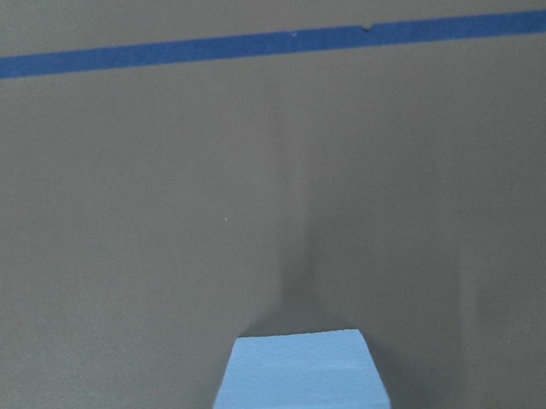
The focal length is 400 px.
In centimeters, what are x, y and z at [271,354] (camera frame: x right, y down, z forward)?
(-0.1, 5.9, 15.8)

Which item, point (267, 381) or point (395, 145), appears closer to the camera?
point (267, 381)

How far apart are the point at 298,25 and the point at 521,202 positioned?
0.411 ft

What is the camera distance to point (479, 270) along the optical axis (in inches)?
6.81

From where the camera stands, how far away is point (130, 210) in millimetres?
178

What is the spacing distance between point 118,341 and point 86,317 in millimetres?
18

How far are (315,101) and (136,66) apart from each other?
8.1 centimetres

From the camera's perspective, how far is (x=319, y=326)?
17.5cm

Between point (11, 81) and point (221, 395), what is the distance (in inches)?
6.49

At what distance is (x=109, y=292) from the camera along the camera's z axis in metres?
0.180

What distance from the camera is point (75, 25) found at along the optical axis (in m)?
0.179

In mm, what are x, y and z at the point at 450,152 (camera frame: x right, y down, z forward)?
(78, -24, 174)

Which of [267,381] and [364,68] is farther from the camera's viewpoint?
[364,68]

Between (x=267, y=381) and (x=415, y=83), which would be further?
(x=415, y=83)

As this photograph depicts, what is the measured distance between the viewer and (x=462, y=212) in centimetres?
17.3

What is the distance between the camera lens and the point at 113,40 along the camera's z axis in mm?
178

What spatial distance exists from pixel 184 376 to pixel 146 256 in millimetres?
57

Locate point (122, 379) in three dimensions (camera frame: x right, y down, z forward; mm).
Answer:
(-69, 80, 182)

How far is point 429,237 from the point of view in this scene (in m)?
0.174

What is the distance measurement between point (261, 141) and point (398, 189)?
0.064 meters

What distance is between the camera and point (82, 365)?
0.600 ft
